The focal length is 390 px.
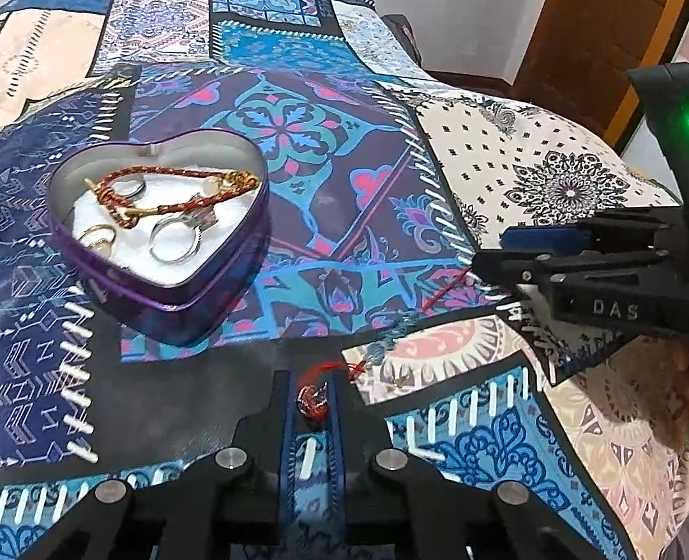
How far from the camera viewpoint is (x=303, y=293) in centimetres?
16.5

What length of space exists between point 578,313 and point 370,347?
0.289 feet

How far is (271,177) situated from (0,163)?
0.572ft

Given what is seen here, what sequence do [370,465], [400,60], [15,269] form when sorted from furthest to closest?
[400,60]
[15,269]
[370,465]

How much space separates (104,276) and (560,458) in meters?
0.193

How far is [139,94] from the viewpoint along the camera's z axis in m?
0.223

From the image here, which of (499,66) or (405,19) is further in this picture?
(499,66)

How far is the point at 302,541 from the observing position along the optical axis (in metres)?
0.099

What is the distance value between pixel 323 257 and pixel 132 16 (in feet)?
1.905

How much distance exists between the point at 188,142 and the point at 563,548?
20.4cm

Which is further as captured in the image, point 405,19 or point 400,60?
point 405,19

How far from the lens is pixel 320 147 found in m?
0.225

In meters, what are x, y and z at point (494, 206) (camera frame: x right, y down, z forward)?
(0.108, -0.052, 0.264)

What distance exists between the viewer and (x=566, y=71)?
155.7 centimetres

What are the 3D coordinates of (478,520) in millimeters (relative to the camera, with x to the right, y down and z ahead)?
(27, 47, 63)

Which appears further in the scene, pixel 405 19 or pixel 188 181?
pixel 405 19

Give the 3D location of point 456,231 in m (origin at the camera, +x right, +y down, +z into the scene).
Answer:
(0.069, -0.030, 0.233)

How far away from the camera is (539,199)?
0.884 ft

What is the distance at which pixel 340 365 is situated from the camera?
148 millimetres

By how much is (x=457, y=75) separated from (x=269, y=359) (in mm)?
2166

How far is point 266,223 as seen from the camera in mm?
176

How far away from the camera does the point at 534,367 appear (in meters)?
0.166

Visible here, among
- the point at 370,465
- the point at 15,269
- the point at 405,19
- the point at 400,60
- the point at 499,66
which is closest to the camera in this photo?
the point at 370,465
